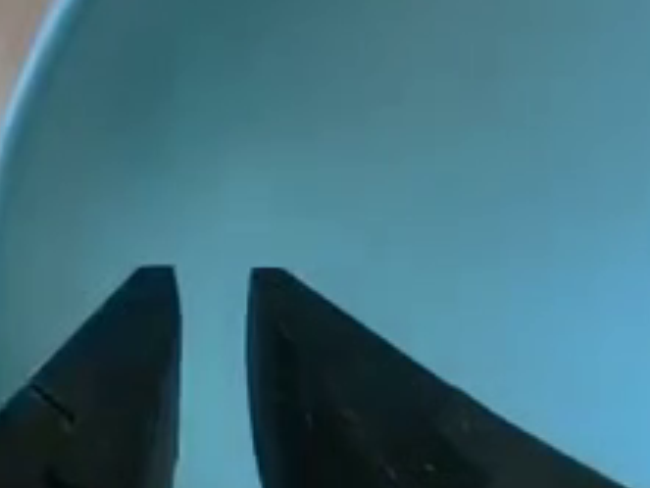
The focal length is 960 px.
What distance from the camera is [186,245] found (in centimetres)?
12.8

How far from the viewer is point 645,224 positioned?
0.145 meters

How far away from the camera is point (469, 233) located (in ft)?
0.458

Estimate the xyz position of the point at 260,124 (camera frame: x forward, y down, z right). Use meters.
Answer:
(0.124, -0.015, -0.009)

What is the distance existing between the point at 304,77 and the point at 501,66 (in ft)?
0.084

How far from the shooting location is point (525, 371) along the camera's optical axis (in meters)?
0.154

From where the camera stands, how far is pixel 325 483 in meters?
0.082

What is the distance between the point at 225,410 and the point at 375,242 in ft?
0.106

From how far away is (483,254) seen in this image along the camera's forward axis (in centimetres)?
14.2

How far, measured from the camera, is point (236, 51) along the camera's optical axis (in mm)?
118

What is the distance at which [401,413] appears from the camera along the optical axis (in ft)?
0.246

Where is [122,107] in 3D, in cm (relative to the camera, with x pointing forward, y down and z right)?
(11.6, -1.7, -2.5)

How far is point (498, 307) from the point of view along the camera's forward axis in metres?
0.147

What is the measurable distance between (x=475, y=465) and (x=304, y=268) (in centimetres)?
6.9

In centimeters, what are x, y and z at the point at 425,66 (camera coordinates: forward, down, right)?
(12.5, -2.3, 1.2)

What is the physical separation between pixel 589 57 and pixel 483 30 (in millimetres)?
15

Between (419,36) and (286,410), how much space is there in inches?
2.13
